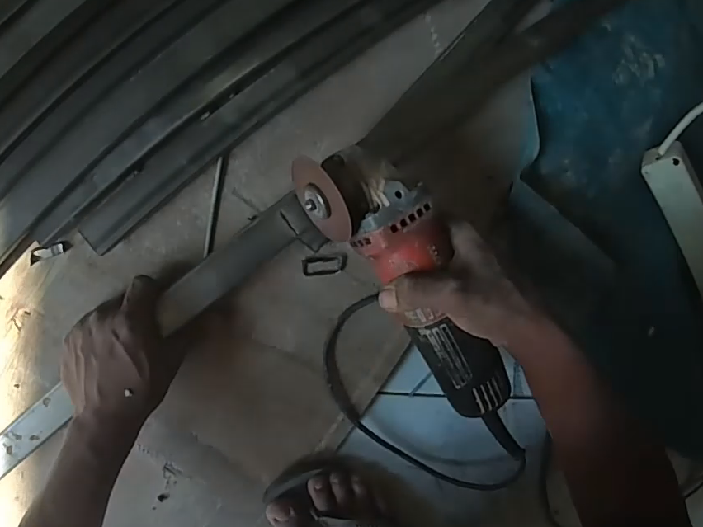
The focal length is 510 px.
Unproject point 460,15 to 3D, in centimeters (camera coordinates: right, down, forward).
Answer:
(11.5, -25.8, 47.6)

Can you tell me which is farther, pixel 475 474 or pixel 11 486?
pixel 475 474

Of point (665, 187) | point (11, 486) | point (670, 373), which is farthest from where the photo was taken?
point (670, 373)

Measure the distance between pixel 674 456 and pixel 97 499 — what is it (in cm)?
74.2

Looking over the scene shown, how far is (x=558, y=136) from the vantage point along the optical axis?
1.608ft

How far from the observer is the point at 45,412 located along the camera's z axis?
0.383 m

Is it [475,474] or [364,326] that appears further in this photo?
[475,474]

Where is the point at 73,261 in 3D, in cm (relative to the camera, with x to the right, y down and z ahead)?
(-24.6, -0.4, 40.3)

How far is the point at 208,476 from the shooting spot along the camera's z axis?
44.6 cm

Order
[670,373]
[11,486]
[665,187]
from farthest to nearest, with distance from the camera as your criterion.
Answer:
1. [670,373]
2. [665,187]
3. [11,486]

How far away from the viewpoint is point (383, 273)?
1.269ft

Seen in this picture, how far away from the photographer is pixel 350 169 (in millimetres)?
362

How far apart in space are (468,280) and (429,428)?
22.0 cm

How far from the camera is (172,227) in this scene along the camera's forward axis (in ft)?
1.390

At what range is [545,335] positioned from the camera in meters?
0.356

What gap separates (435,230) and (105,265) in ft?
0.918

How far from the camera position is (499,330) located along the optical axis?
357mm

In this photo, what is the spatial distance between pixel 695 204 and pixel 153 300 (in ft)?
1.953

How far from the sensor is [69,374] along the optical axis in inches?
14.14

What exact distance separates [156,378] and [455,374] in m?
0.241

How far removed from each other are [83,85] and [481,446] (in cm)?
54.0

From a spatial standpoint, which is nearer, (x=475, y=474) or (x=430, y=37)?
(x=430, y=37)

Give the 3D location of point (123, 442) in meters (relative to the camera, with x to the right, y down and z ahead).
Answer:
(-0.176, 0.138, 0.348)
